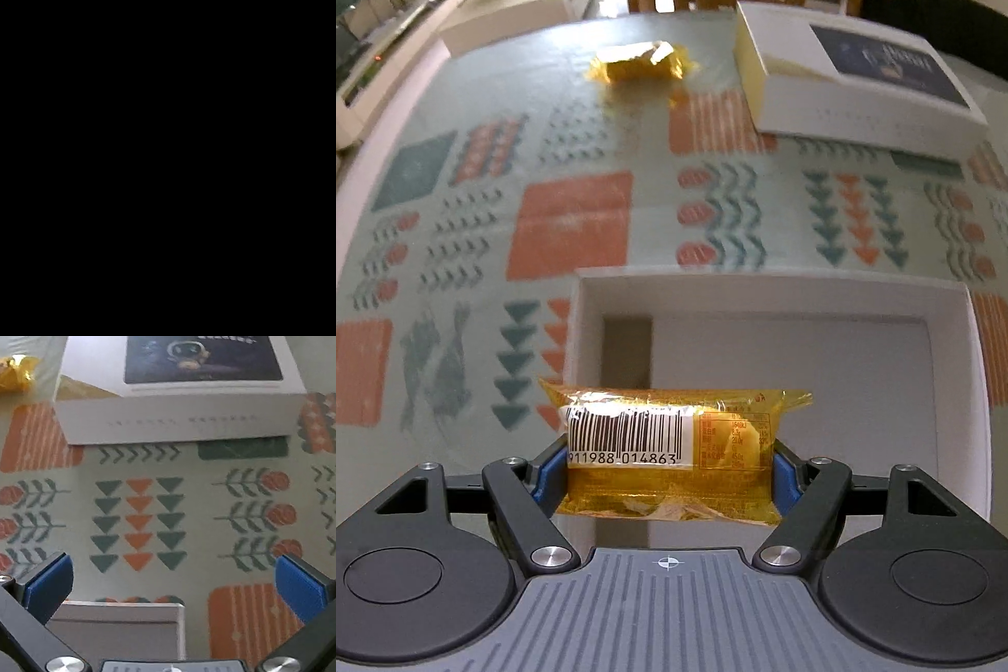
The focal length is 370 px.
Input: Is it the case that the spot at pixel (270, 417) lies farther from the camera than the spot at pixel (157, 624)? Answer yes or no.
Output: yes
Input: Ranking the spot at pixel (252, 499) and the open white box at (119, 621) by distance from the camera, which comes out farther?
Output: the spot at pixel (252, 499)
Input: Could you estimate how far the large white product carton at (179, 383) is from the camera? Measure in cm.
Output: roughly 35.2 centimetres
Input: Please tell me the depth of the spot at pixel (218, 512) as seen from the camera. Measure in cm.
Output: roughly 36.9 centimetres
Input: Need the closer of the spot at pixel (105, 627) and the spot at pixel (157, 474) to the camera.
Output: the spot at pixel (105, 627)
